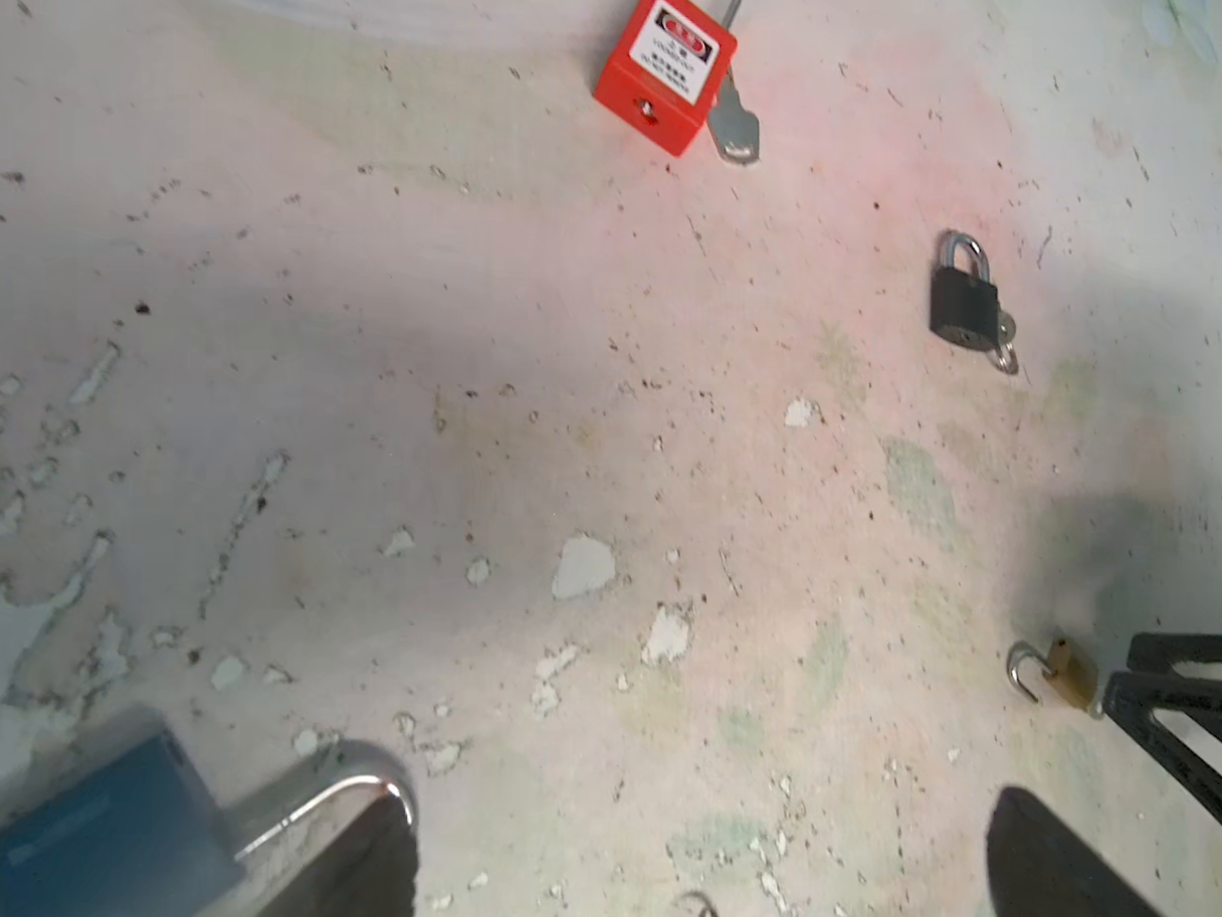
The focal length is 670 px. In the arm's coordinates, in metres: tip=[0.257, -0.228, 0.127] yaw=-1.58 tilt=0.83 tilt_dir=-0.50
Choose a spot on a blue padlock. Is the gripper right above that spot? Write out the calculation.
Blue padlock: at (99, 848)
Going straight down, the gripper lands at: (495, 717)
Offset right in the picture ≈ -0.085 m
Offset up in the picture ≈ -0.018 m
Picture right, in the arm's axes = (cos(yaw), sin(yaw)) = (cos(-1.58), sin(-1.58)) = (-0.009, -1.000)
Picture up, in the arm's axes = (-sin(yaw), cos(yaw)) = (1.000, -0.009)
Move = offset right × picture right + offset up × picture up = -0.085 × (-0.009, -1.000) + (-0.018) × (1.000, -0.009) = (-0.017, 0.085) m
New position = tip + move = (0.257, -0.228) + (-0.017, 0.085) = (0.240, -0.143) m
Distance to move = √((-0.017)² + 0.085²) = 0.087 m
Lined up (within 0.02 m)? 0.087 ≥ 0.02, so no
